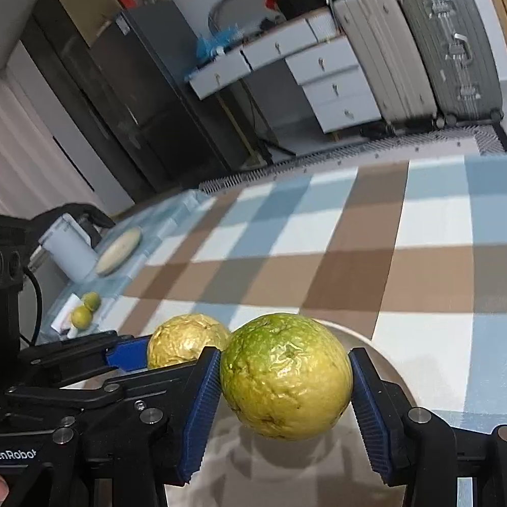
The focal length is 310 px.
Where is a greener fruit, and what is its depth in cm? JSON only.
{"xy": [286, 376], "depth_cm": 9.4}
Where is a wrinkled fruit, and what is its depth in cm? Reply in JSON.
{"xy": [189, 340], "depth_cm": 15.2}
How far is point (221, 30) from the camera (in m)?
1.568
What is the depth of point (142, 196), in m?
2.665
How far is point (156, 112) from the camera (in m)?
1.773
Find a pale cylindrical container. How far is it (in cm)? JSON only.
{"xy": [69, 246], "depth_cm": 90.6}
